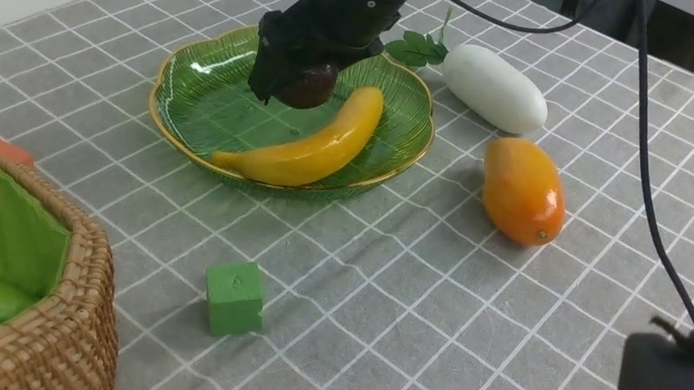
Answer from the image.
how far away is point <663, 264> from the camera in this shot Roughly 625 mm
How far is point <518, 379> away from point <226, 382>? Roughly 199 mm
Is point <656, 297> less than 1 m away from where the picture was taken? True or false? True
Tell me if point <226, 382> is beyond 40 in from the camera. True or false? False
